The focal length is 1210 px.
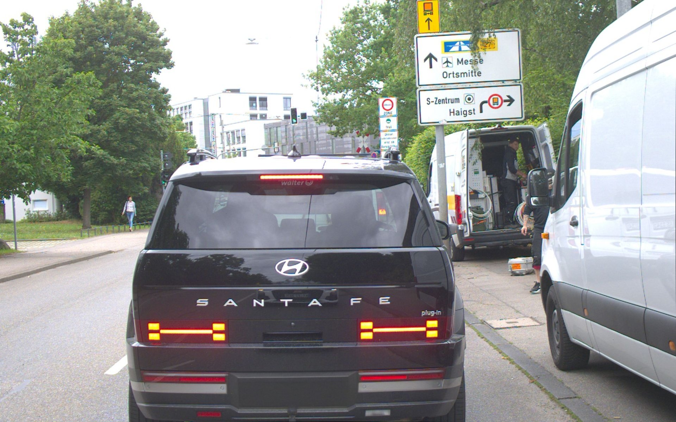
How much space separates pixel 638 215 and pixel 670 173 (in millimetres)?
776

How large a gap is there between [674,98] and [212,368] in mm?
2786

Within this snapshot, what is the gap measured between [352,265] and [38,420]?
3.16 metres

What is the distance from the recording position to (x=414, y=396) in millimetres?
6051

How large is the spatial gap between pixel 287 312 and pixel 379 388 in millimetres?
608

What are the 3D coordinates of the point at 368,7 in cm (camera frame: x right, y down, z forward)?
(167, -1023, 6232)

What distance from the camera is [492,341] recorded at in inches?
482

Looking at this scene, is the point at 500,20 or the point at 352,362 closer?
the point at 352,362

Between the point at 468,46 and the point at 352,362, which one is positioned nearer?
the point at 352,362

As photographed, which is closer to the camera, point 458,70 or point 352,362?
point 352,362

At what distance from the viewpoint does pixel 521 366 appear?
409 inches

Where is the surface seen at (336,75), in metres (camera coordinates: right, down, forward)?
(0.04, -6.74, 62.12)

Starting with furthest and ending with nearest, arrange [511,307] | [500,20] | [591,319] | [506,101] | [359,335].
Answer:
[500,20] > [506,101] > [511,307] > [591,319] > [359,335]

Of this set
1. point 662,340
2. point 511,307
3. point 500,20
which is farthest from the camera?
point 500,20

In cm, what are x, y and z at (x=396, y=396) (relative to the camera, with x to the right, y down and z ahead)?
(31, 94, 604)

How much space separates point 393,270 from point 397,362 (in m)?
0.45

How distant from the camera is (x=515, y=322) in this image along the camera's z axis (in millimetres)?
13601

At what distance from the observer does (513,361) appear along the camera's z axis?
35.3ft

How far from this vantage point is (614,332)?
7.78 m

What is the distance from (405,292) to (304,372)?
64cm

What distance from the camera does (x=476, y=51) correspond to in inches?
898

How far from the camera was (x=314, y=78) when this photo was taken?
62523 millimetres

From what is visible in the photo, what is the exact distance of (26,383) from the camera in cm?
976
